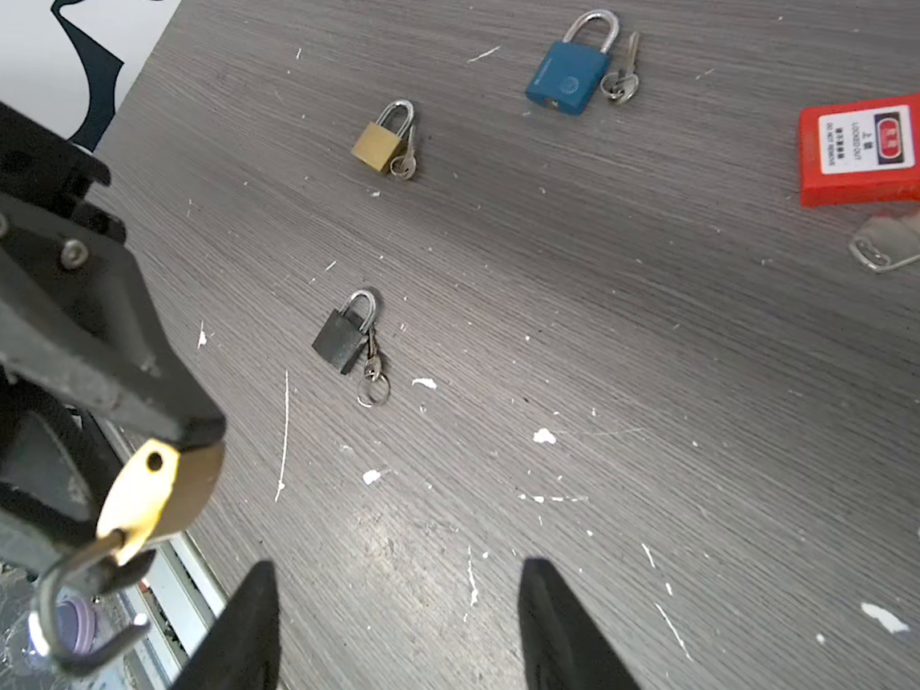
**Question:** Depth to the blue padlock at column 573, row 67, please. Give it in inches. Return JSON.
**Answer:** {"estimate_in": 12.5}

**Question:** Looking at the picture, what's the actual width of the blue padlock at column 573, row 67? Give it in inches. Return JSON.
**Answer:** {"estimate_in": 1.4}

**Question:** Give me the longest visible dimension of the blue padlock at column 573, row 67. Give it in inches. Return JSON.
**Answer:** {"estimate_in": 2.8}

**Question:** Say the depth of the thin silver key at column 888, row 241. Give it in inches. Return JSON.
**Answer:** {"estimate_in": 9.0}

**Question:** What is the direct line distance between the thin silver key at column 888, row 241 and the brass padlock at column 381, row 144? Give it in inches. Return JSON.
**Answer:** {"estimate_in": 11.1}

